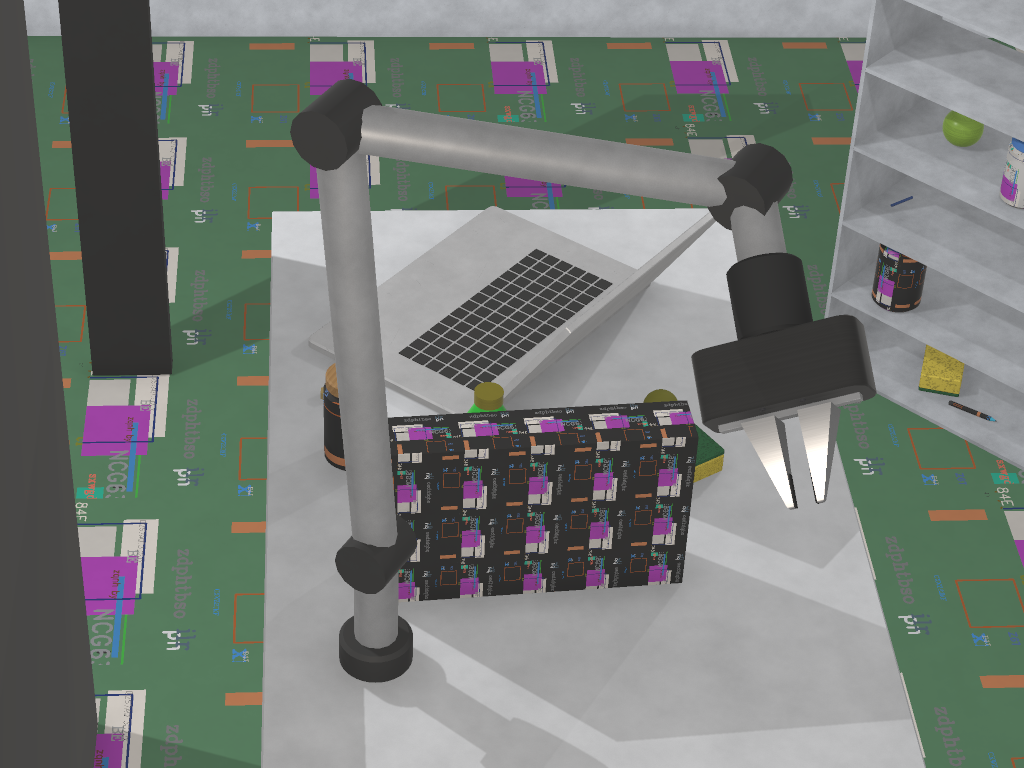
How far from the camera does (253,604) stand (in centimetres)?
362.1

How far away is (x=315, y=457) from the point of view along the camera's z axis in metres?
2.50

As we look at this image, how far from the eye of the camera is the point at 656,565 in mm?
2352

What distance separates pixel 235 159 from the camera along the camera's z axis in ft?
15.09

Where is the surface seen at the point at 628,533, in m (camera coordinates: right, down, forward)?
(0.115, 0.148, 2.320)

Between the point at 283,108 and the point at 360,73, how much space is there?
0.21 m

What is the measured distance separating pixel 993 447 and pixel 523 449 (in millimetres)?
1923

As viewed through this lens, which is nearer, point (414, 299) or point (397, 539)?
point (397, 539)

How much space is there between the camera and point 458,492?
225.5 cm

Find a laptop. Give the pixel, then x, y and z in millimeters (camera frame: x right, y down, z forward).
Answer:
(498, 307), at (-16, -88, 2709)

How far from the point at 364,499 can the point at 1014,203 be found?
1904mm

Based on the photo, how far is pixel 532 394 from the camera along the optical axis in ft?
8.54

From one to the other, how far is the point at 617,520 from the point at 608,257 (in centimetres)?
56.6

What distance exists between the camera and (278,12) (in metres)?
4.94

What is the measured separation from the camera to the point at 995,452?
3.97 m

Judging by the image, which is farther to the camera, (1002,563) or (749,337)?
(1002,563)

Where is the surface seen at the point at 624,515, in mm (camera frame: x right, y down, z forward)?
(110, 129, 2304)

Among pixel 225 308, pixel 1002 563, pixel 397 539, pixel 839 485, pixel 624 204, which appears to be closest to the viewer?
pixel 397 539
